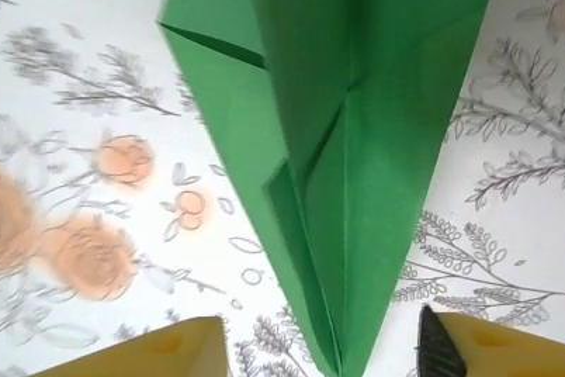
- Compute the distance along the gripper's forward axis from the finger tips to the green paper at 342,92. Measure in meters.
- Approximately 0.081 m.
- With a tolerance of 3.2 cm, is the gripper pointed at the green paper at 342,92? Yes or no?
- Yes.
